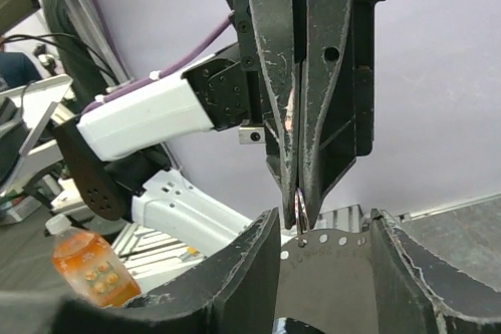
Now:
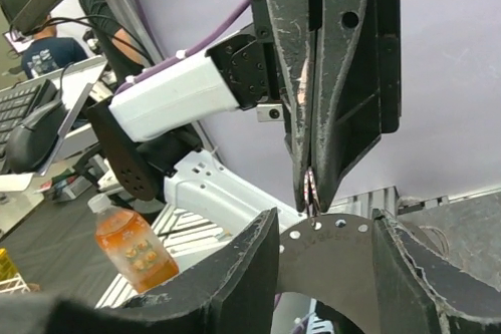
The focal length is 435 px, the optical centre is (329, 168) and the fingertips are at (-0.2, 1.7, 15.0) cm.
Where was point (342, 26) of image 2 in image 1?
[325, 60]
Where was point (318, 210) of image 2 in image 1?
[306, 227]
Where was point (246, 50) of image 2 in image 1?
[223, 74]
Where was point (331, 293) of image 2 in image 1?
[313, 307]
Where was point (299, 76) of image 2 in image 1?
[286, 105]
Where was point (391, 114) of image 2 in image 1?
[364, 139]
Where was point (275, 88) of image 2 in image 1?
[257, 113]
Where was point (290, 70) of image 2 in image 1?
[277, 99]
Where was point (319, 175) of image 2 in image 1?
[307, 195]
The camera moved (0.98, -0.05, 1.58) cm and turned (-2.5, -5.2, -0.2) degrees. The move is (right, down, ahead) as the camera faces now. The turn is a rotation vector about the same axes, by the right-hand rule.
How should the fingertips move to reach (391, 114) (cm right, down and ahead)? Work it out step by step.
In image 1: (364, 139)
Lens distortion: small, but the parallax is too slight for a reliable depth
Estimated depth ≈ 22.6 cm
Right of the camera = (x - centre x) · depth / focal length = (391 - 329) · 22.6 / 435 = 3.2 cm
Down from the camera = (y - centre y) · depth / focal length = (114 - 168) · 22.6 / 435 = -2.8 cm
Offset = (right, down, depth) - fingertips = (3.2, -2.8, 22.6) - (-0.2, 1.7, 15.0) = (3.4, -4.5, 7.6) cm
Would closing now pinch that exact spot? no
